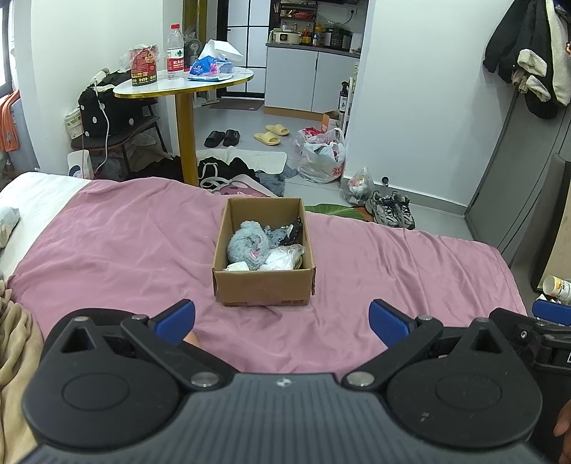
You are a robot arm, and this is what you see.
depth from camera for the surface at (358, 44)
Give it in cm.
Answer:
198.7 cm.
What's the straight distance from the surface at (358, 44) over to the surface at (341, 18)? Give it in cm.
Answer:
42.0 cm.
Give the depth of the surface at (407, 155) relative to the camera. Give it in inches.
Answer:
54.3 in.
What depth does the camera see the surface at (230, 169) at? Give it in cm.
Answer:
144.0 cm.
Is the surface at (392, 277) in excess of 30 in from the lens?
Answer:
No.
